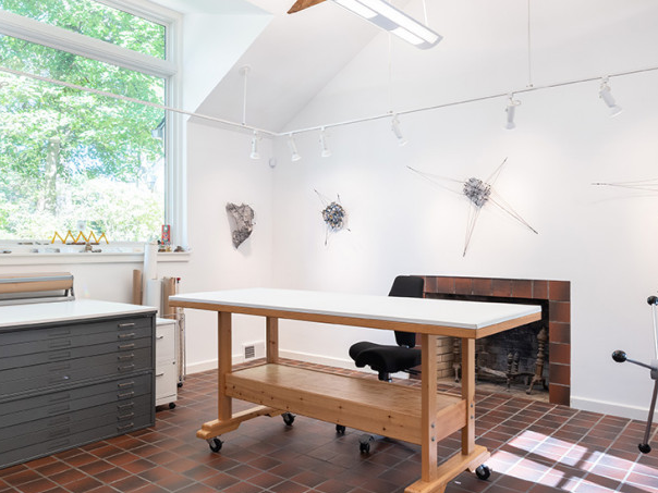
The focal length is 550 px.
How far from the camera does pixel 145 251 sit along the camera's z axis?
482 centimetres

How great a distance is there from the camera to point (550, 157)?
4.66 metres

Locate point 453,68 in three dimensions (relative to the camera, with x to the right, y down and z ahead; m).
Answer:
(1.12, -1.63, 5.15)

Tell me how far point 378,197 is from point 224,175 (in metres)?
1.62

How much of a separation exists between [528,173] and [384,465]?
8.97ft

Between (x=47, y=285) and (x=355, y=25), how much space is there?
3.67m

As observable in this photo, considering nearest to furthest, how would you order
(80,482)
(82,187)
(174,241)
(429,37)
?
(80,482), (429,37), (82,187), (174,241)

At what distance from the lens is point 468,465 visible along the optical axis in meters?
3.05

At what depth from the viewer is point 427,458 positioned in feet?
8.99

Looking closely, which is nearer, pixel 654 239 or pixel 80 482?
pixel 80 482

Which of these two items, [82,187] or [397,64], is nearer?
[82,187]

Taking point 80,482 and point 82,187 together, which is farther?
point 82,187

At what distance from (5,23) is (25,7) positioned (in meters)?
0.26

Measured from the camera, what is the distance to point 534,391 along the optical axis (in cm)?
504

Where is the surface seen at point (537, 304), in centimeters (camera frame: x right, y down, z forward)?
(176, 49, 488)

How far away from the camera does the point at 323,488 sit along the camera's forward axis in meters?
2.94

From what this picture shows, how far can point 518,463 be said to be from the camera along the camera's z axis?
338 centimetres

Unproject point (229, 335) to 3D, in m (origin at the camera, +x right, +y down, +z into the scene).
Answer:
(-0.70, 0.62, 3.76)

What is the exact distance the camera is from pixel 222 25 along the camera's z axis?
5.18m

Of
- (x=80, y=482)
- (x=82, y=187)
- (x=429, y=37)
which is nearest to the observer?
(x=80, y=482)

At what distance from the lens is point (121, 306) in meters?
3.81

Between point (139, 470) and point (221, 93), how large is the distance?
11.7 feet

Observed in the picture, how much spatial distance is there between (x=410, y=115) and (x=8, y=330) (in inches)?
154
